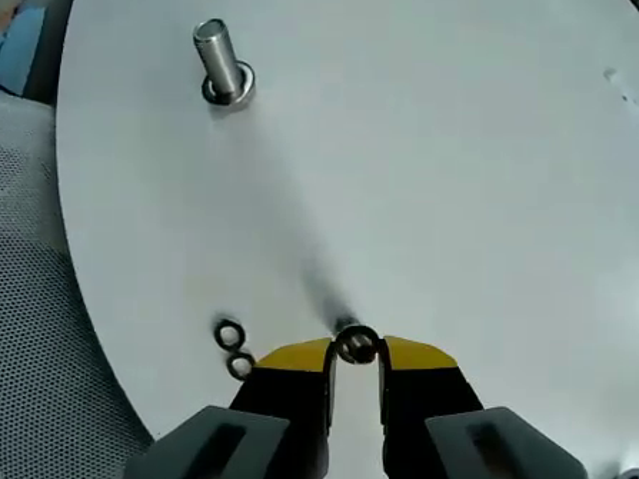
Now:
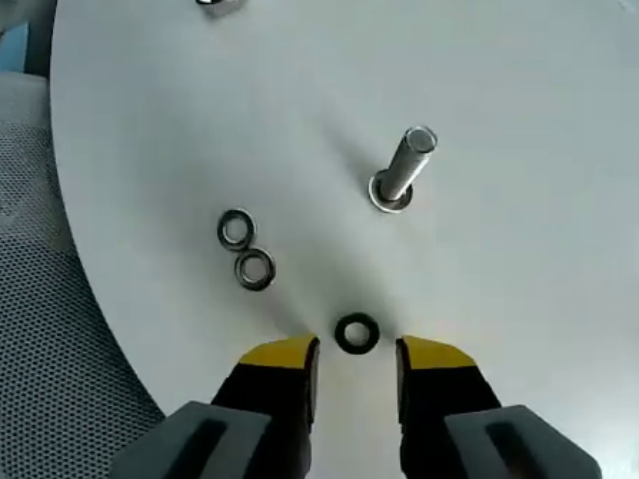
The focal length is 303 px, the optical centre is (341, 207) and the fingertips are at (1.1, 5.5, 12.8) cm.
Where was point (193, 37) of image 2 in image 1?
[199, 130]
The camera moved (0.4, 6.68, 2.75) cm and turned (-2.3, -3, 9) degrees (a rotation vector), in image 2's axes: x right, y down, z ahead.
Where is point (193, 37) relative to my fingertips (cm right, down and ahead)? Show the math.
In image 1: (199, 130)
Lens distortion: too large to triangulate
Depth by eye: about 15.6 cm
Right of the camera: about -9.5 cm
Down from the camera: about -10.9 cm
From the fingertips = (right, down, depth) - fingertips = (-9.5, -10.9, 15.6) - (1.1, 5.5, 12.8) = (-10.6, -16.4, 2.8) cm
Is that point where the fingertips would close? no
